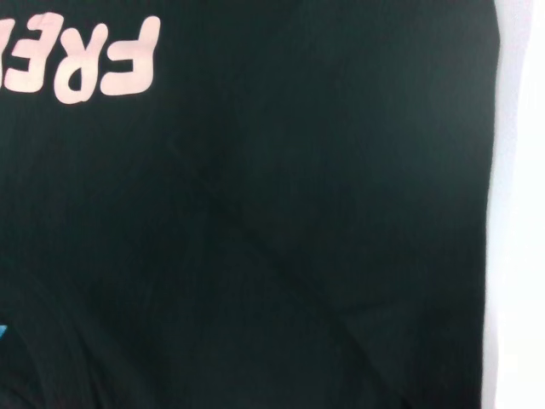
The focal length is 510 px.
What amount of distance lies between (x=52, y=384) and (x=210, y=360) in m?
0.087

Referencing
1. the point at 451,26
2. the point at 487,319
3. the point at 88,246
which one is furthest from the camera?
the point at 88,246

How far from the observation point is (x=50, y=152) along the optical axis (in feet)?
0.965

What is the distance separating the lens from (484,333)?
0.193 metres

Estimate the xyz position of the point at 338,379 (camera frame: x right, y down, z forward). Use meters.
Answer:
(0.024, 0.069, 0.206)

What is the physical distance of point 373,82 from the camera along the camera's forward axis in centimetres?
23.1

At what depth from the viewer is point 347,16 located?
244 mm

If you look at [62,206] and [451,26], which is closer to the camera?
[451,26]

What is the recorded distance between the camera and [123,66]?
0.948 ft

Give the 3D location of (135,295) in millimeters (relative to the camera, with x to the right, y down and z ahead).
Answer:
(-69, 43, 251)

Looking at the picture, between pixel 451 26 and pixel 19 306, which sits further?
pixel 19 306

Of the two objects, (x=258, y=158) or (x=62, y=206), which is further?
(x=62, y=206)

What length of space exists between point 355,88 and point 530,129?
74 millimetres

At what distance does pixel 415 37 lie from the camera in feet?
0.751

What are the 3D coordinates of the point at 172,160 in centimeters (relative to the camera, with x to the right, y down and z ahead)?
(-5.4, -2.3, 26.2)

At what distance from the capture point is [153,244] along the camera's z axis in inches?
10.00

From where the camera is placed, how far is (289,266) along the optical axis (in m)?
0.225

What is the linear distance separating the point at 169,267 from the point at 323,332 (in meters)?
0.082

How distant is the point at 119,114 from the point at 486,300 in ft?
0.670

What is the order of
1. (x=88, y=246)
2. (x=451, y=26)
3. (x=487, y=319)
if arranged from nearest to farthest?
(x=487, y=319), (x=451, y=26), (x=88, y=246)

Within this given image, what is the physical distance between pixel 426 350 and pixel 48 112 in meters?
0.242

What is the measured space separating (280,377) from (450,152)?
116 mm

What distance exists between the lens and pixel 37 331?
26.6 centimetres
